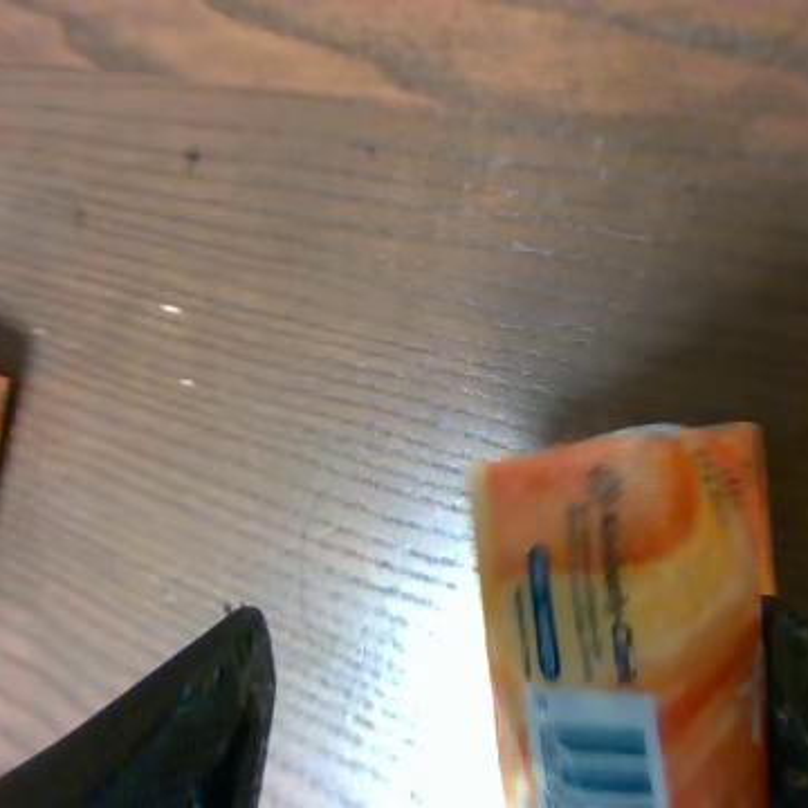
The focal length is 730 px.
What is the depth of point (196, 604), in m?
0.170
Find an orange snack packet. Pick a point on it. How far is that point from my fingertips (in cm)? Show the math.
Where the fingertips would meet: at (492, 668), depth ~ 9.5 cm
Orange snack packet: at (622, 519), depth ~ 8.3 cm
Forward = object depth - fingertip depth = 8.3 - 9.5 = -1.2 cm
Right of the fingertips ~ 1.5 cm
Down from the fingertips ~ -2.1 cm
Straight-line distance = sqrt(forward**2 + right**2 + down**2) = sqrt((-1.2)**2 + 1.5**2 + (-2.1)**2) = 2.8 cm
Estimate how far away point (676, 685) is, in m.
0.081
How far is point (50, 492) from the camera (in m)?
0.187
